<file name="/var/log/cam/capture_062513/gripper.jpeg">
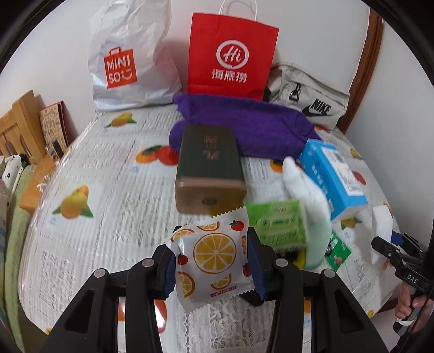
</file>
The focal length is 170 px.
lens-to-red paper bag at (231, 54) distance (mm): 328
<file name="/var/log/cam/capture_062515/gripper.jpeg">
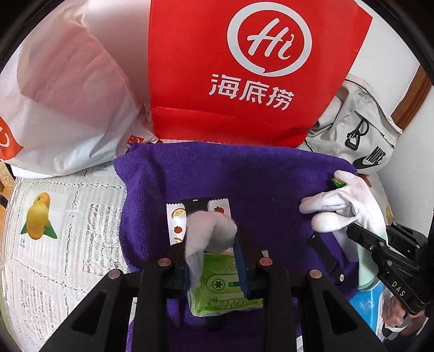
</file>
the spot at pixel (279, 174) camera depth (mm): 212
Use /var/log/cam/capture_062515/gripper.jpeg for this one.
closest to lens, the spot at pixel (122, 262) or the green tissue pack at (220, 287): green tissue pack at (220, 287)
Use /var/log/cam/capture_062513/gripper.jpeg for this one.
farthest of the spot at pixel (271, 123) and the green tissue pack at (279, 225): spot at pixel (271, 123)
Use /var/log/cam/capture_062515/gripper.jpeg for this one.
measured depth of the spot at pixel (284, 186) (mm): 208
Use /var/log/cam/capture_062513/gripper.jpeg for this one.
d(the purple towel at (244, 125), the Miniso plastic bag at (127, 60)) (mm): 318
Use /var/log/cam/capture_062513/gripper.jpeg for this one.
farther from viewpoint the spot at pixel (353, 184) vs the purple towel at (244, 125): purple towel at (244, 125)
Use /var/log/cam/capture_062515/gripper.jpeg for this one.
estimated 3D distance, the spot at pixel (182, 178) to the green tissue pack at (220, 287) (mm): 110
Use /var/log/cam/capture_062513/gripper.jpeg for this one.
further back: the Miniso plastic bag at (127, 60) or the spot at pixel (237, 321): Miniso plastic bag at (127, 60)
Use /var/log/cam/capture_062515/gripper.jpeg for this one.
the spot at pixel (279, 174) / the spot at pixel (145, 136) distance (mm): 185
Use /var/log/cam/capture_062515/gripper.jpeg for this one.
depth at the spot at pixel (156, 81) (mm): 141
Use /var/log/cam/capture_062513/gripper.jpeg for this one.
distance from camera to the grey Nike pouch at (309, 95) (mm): 400
